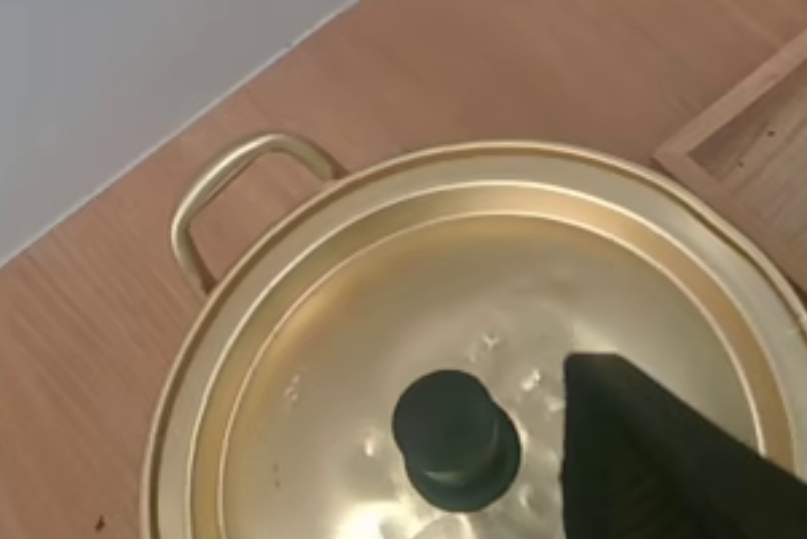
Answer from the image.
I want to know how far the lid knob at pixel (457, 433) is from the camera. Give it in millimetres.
225 mm
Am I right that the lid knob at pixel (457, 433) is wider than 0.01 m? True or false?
True
